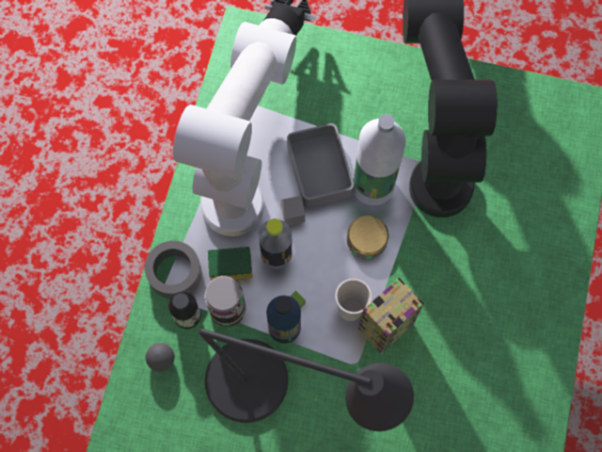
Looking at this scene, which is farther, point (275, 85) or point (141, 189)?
point (141, 189)

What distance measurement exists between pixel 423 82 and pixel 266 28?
399 millimetres

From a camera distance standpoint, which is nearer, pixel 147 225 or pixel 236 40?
pixel 236 40

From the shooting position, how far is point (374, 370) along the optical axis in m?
1.411

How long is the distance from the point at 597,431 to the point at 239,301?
1.326 m

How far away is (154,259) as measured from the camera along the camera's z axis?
6.112ft

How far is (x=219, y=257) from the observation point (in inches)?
73.72

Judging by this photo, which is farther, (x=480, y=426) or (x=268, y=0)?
(x=268, y=0)

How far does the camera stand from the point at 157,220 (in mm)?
2794

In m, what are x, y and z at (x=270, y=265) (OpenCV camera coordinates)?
(-0.062, 0.079, 1.893)

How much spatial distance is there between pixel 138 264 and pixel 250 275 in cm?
94.8

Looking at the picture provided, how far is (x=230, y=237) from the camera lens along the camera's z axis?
75.96 inches

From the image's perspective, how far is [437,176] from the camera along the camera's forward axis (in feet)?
5.835

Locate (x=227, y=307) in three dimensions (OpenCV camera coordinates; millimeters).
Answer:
(-139, 153, 1752)

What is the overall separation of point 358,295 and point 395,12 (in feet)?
4.796

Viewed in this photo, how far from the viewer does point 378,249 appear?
188.5 centimetres

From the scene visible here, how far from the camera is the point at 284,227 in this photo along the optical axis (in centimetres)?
178.9
